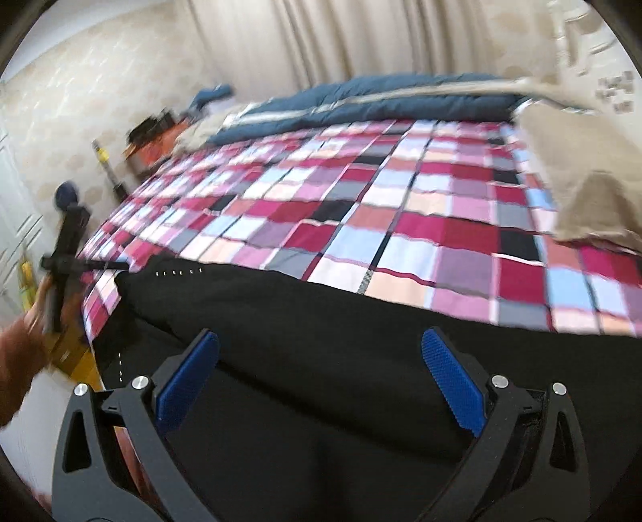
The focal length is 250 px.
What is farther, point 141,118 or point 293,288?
point 141,118

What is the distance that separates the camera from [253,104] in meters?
1.109

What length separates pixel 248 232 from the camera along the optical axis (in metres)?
0.380

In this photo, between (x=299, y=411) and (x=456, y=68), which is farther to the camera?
(x=456, y=68)

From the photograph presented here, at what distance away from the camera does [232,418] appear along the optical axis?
0.554ft

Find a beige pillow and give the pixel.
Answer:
(582, 177)

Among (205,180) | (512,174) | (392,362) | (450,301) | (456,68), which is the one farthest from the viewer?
(456,68)

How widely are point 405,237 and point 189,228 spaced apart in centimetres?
40.9

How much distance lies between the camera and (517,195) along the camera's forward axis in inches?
11.17

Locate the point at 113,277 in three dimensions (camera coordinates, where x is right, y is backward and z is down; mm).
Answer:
(-478, -420, 40)

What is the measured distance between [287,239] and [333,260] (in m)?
0.085

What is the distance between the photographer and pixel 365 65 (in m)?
1.133

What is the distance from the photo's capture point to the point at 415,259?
25.7cm

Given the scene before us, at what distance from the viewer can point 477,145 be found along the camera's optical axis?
1.402 feet

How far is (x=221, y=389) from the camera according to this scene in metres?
0.190

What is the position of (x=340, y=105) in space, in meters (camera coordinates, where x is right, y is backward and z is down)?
(0.063, -0.698, -0.509)

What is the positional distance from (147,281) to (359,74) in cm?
155.5

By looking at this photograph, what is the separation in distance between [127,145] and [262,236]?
6.910ft

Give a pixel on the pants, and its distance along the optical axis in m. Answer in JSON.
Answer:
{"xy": [321, 341], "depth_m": 0.184}

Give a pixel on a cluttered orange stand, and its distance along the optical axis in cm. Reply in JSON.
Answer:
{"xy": [155, 144], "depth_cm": 141.2}
